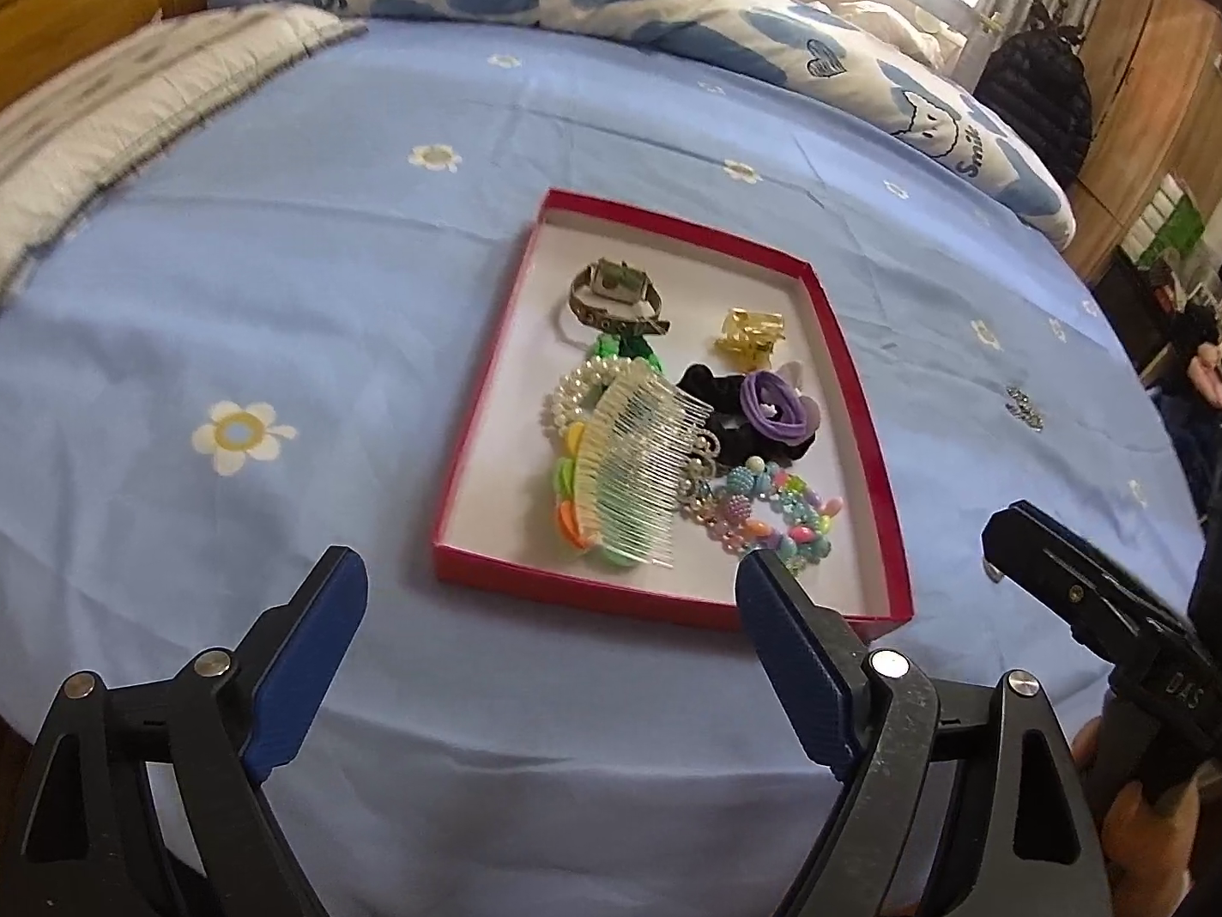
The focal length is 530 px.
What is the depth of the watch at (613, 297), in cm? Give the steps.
Actual size ≈ 5.7 cm
Endpoints: (570, 289), (661, 307)
Size in pixels = √((661 - 570)² + (307 - 289)²) = 93 px
Distance from the camera = focal length · actual size / size in pixels = 530 · 5.7 / 93 = 32.5 cm
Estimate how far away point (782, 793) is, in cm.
15.3
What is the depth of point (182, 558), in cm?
16.9
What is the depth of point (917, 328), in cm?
39.5
